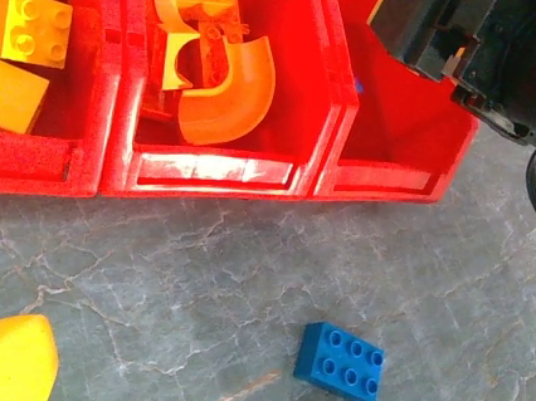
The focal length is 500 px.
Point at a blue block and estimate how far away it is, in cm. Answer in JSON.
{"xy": [336, 361], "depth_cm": 28.4}
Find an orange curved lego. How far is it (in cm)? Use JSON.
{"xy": [215, 116], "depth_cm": 28.4}
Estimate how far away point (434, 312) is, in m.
0.365
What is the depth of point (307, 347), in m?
0.290
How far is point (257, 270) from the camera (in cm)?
29.9
